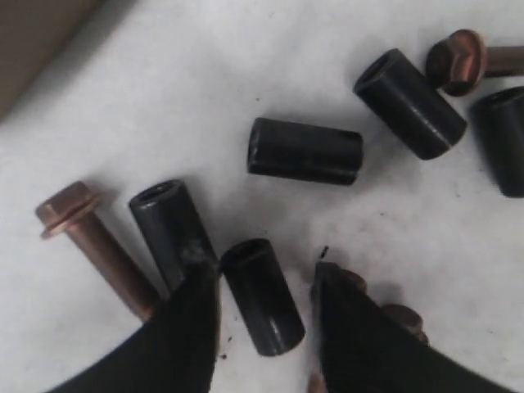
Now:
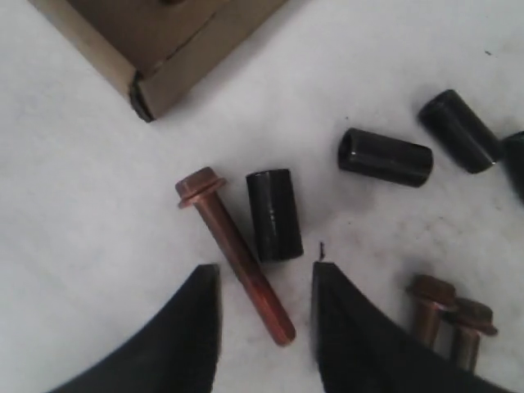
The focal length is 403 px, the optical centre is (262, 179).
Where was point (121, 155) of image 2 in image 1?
out of view
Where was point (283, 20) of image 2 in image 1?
out of view
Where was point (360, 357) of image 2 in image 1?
on the gripper
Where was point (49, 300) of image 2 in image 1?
out of view
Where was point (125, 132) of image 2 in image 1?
out of view
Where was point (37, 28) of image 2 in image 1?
out of view
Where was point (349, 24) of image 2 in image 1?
out of view
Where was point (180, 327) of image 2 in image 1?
on the gripper
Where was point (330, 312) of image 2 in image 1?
on the gripper
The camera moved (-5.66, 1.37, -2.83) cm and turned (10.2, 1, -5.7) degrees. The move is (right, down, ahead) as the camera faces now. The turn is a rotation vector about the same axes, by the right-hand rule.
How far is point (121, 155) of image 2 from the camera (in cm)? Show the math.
Same point in image 1: out of view, so can't triangulate
Estimated depth: about 14.5 cm
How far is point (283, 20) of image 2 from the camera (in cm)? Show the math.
Same point in image 1: out of view, so can't triangulate
Estimated depth: about 15.7 cm
